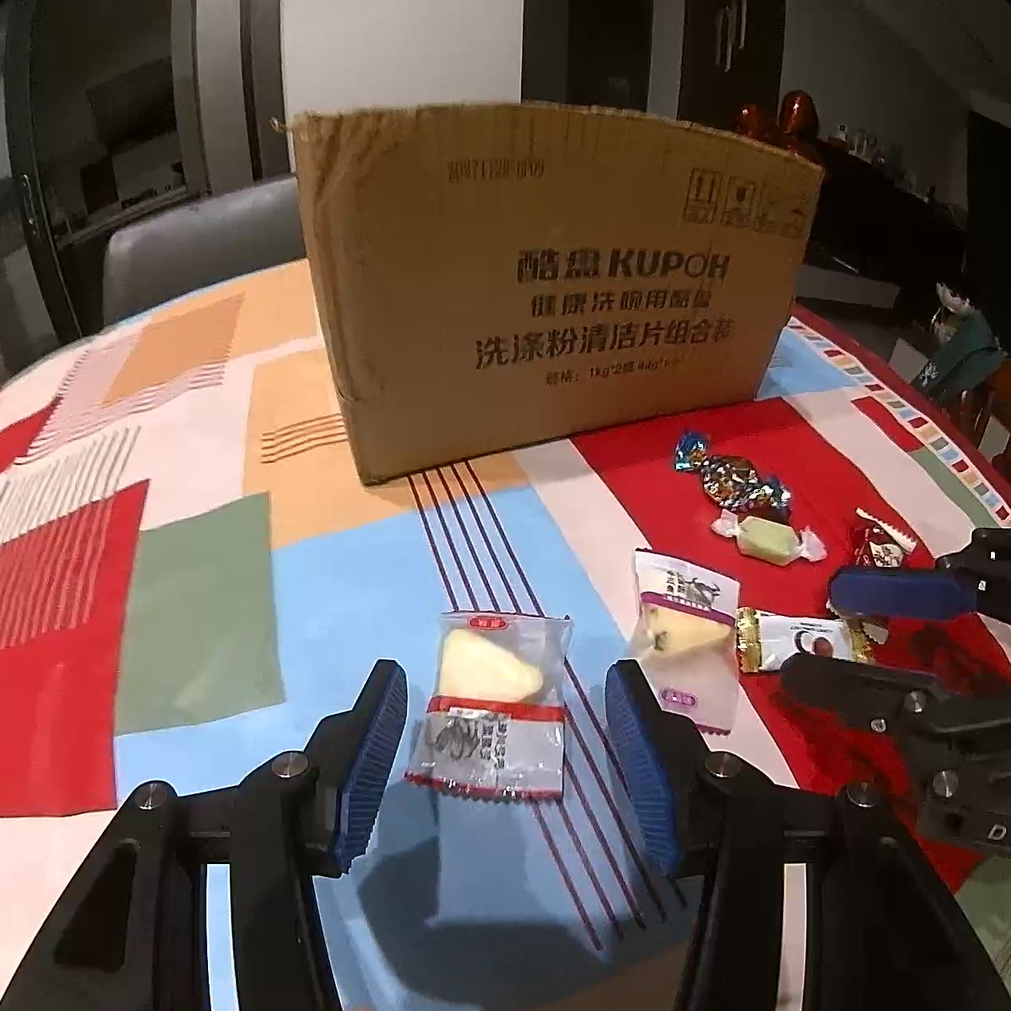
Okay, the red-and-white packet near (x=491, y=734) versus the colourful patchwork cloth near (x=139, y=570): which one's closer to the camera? The red-and-white packet is closer to the camera.
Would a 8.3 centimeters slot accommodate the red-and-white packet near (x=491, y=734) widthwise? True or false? true
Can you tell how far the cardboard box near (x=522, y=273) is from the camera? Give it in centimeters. 15.7 centimeters from the camera.
